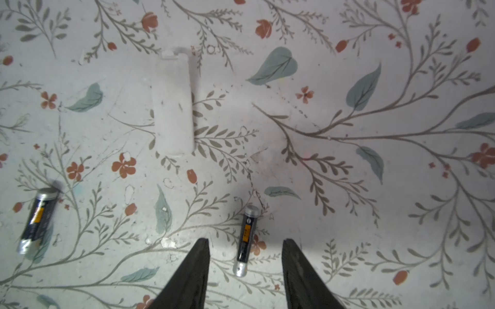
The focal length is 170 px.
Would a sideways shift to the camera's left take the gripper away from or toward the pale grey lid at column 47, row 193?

toward

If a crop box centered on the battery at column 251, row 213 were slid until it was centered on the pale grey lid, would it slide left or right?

left

